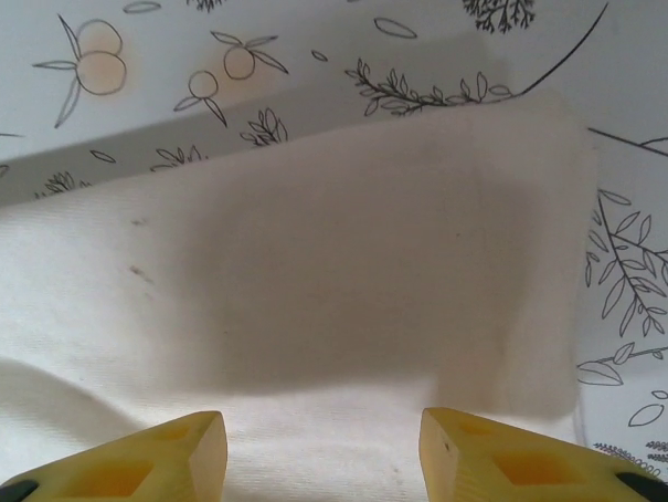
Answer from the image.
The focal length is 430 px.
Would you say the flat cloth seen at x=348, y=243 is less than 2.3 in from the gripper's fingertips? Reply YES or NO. YES
